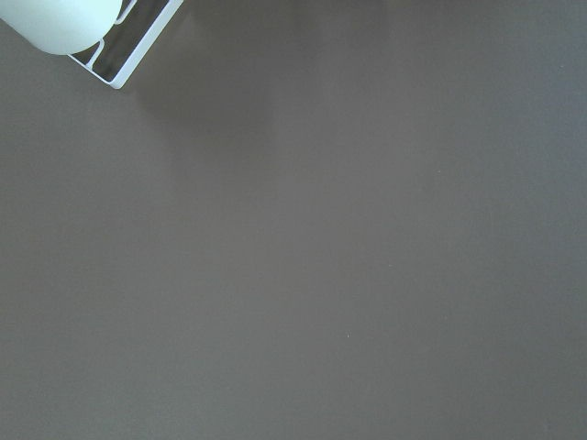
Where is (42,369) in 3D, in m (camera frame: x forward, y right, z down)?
(0.356, -0.210, 0.123)

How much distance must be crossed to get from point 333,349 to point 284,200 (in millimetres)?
125

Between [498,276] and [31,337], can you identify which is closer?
[498,276]

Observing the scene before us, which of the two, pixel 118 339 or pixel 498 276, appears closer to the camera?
pixel 498 276

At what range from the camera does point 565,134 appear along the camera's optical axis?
32.6 centimetres

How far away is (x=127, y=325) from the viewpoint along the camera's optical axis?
35.0 centimetres

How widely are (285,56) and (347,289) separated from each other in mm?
192

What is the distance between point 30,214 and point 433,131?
1.104 feet

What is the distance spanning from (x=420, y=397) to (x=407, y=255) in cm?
11.1

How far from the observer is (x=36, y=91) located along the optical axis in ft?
1.171

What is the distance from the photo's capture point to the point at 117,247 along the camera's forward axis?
1.153 feet

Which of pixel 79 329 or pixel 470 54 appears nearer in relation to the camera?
pixel 470 54

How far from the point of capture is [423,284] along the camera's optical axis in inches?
13.12

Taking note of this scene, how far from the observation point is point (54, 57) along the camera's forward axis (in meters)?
0.356

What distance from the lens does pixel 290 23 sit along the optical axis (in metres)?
0.342

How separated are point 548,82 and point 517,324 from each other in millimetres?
189

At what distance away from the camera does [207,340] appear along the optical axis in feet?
1.133

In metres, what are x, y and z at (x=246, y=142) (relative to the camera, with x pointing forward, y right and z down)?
(0.344, -0.038, -0.065)

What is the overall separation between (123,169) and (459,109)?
27.4cm

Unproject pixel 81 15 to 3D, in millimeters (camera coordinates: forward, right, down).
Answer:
(249, -125, -122)

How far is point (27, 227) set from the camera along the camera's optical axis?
357mm
